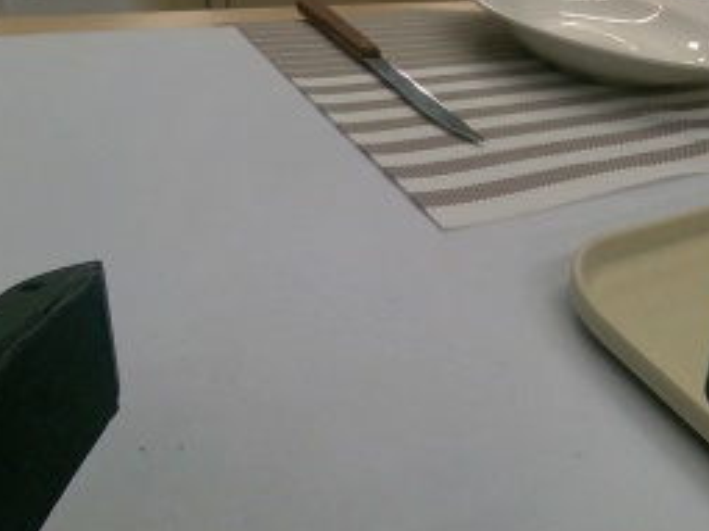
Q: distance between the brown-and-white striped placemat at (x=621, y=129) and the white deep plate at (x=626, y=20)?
Approximately 17.9 centimeters.
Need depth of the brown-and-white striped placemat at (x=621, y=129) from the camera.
Approximately 33.4 centimeters.
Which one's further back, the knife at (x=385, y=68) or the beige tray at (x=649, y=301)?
The knife.
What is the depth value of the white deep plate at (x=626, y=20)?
Approximately 46.1 centimeters.
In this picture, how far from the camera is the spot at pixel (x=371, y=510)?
Approximately 14.5 centimeters.
